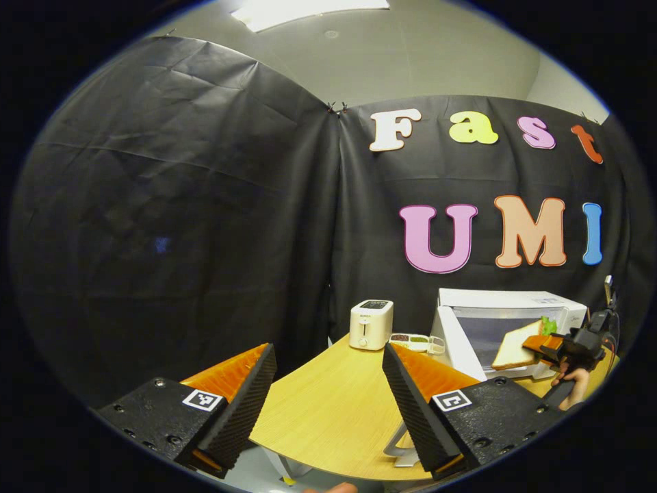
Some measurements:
**Question:** i need the depth for the spot at pixel [312, 111]
Give it in centimetres. A rough figure will do.
**Answer:** Approximately 89 cm.

**Question:** For my depth test, please say which of the small tray at [410, 340] and the spot at pixel [368, 136] is the farther object.
**Answer:** Looks like the spot at pixel [368, 136].

**Question:** Along the viewing direction, how far away is the white toaster at [371, 324]? Give it in centimetres. A rough figure will do.
**Answer:** 63 cm or so.

**Question:** Which object lies further away from the lens, the spot at pixel [491, 251] or the spot at pixel [343, 195]?
**Answer:** The spot at pixel [343, 195].

